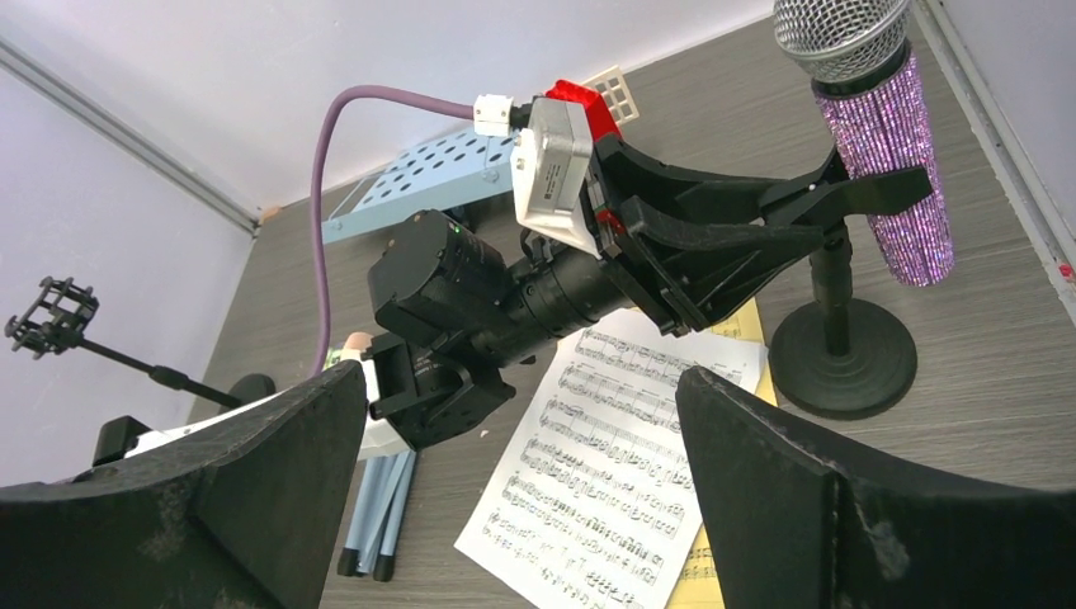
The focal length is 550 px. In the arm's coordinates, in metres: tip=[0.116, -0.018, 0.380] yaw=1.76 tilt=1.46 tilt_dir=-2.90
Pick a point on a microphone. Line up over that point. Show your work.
Microphone: at (841, 37)
Where the gripper would land: (749, 562)
Gap right in the picture ≈ 0.117 m
Gap up in the picture ≈ 0.138 m
Picture right, in the arm's axes = (cos(yaw), sin(yaw)) = (cos(1.76), sin(1.76)) = (-0.188, 0.982)
Picture up, in the arm's axes = (-sin(yaw), cos(yaw)) = (-0.982, -0.188)
Move = gap right × picture right + gap up × picture up = 0.117 × (-0.188, 0.982) + 0.138 × (-0.982, -0.188) = (-0.158, 0.089) m
Goal = tip + move = (0.116, -0.018) + (-0.158, 0.089) = (-0.042, 0.071) m
Length of the move = √((-0.158)² + 0.089²) = 0.181 m
Lined up already (within 0.02 m)? 0.181 ≥ 0.02, so no
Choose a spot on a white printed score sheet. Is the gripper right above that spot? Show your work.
White printed score sheet: at (584, 523)
Where the gripper would land: (749, 562)
Gap right in the picture ≈ -0.137 m
Gap up in the picture ≈ 0.044 m
Picture right, in the arm's axes = (cos(yaw), sin(yaw)) = (cos(1.76), sin(1.76)) = (-0.188, 0.982)
Picture up, in the arm's axes = (-sin(yaw), cos(yaw)) = (-0.982, -0.188)
Move = gap right × picture right + gap up × picture up = -0.137 × (-0.188, 0.982) + 0.044 × (-0.982, -0.188) = (-0.017, -0.143) m
Goal = tip + move = (0.116, -0.018) + (-0.017, -0.143) = (0.099, -0.161) m
Length of the move = √((-0.017)² + (-0.143)²) = 0.144 m
Lined up (within 0.02 m)? 0.144 ≥ 0.02, so no
